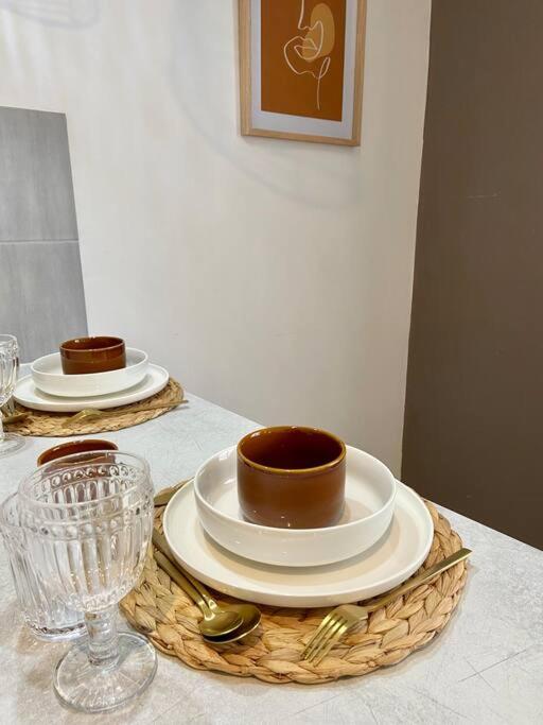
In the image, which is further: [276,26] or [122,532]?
[276,26]

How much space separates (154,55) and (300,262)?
2.23 ft

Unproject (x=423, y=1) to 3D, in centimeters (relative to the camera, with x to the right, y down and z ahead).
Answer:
(49, -116, 173)

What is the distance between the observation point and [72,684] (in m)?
0.39

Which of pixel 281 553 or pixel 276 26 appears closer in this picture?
pixel 281 553

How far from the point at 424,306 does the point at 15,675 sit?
1777 millimetres

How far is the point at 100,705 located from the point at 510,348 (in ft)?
5.21

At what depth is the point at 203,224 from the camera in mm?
1439

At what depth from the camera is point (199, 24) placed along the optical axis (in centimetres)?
131

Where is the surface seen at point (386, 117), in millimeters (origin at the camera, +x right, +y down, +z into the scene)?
(371, -791, 1734)

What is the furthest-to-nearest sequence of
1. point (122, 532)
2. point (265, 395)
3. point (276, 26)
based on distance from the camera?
point (265, 395), point (276, 26), point (122, 532)

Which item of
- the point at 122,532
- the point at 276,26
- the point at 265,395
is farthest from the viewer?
the point at 265,395

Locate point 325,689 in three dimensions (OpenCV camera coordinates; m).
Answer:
(0.04, 0.23, 0.38)

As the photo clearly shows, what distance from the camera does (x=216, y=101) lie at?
1381mm

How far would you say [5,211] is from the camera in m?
1.13

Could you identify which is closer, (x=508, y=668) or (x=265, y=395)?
(x=508, y=668)

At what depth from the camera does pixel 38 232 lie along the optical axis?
1178mm

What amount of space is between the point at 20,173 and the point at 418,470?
1.67 metres

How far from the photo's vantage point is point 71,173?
1209mm

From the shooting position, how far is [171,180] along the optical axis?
4.46ft

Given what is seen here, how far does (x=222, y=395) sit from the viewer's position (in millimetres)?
1610

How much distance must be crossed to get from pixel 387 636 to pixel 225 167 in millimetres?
1280

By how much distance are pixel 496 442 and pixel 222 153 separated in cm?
124
